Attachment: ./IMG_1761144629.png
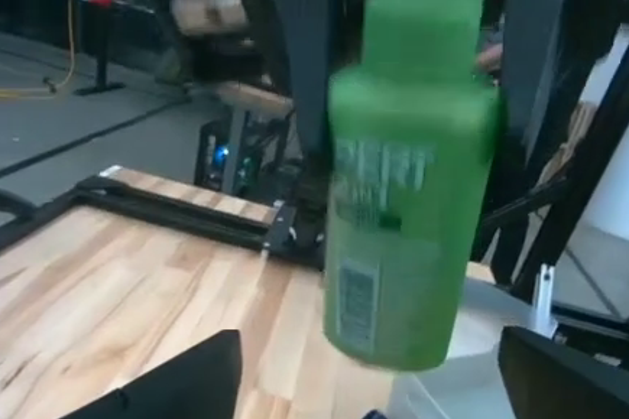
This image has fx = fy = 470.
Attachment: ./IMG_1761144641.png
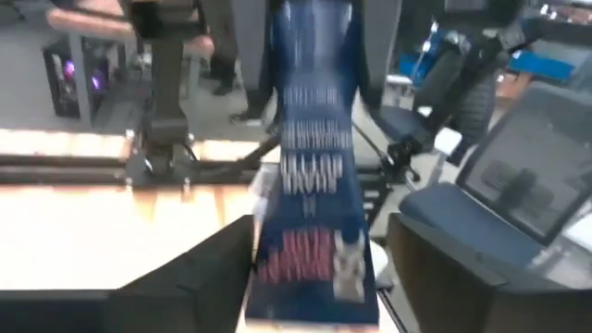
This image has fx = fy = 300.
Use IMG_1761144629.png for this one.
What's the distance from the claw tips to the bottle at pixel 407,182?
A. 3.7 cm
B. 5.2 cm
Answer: A. 3.7 cm
